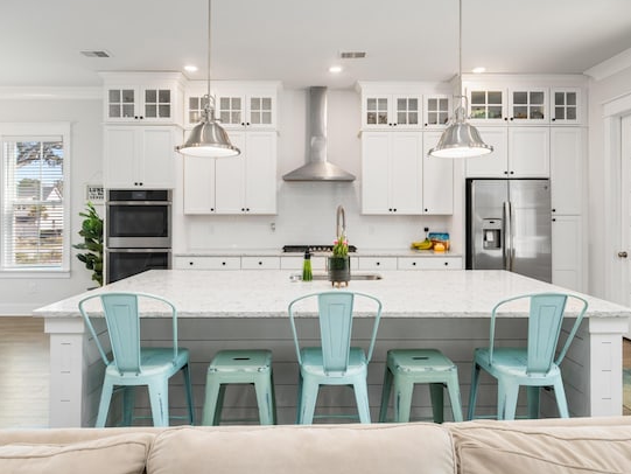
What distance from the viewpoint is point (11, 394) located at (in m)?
3.09

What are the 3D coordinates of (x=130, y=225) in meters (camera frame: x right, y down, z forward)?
(-2.01, -0.12, 4.80)

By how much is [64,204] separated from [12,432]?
17.2 ft

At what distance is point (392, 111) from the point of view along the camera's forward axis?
5.13 metres

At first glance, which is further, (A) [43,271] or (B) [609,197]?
(A) [43,271]

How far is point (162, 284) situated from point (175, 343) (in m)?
0.80

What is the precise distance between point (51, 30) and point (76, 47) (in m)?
0.35

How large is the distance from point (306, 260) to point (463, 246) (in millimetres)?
2640

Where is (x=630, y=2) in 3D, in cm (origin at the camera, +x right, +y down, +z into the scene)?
(234, -174, 334)

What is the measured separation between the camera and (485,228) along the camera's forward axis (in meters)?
4.75

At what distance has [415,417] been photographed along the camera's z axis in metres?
2.43

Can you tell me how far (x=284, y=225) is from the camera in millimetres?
5483

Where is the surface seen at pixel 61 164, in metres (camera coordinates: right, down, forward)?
(-3.23, -0.93, 5.64)

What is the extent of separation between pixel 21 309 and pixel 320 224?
3.91 m

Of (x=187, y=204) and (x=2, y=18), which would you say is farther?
(x=187, y=204)

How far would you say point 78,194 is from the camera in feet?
18.3

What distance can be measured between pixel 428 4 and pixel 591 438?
10.6 ft

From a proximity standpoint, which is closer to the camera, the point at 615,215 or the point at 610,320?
the point at 610,320

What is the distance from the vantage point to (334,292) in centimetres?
181

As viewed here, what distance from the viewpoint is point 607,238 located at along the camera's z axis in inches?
184

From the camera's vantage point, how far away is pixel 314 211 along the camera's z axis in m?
5.48

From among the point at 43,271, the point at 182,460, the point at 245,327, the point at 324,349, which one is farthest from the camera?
the point at 43,271

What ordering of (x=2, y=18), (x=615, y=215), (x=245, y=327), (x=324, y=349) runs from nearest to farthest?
(x=324, y=349)
(x=245, y=327)
(x=2, y=18)
(x=615, y=215)
